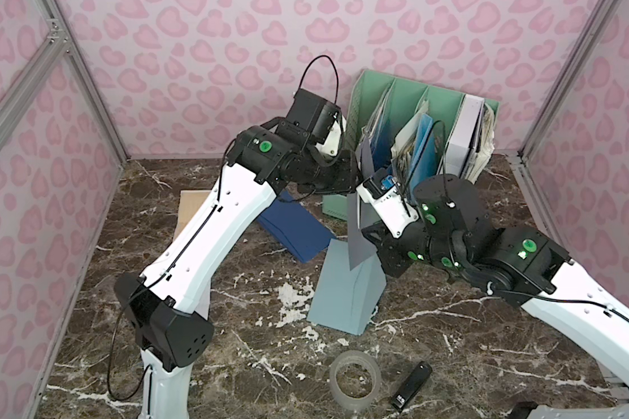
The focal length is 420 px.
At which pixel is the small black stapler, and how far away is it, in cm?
(413, 383), 80.9 cm
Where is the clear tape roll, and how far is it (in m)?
(355, 376), 0.845 m
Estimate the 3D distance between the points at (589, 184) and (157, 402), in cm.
104.8
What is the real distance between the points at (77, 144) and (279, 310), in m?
0.653
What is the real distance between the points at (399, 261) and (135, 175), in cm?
86.4
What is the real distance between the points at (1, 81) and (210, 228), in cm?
60.9
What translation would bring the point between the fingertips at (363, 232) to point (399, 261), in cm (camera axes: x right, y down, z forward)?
3.8, 3.1, -9.1
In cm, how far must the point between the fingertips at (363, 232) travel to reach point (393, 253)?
10.4
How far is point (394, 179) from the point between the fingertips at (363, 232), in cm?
15.8
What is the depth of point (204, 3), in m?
0.938
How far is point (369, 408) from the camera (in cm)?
80.3
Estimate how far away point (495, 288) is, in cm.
46.5
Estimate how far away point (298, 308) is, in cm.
93.7
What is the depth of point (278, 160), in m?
0.508
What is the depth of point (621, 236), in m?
0.923
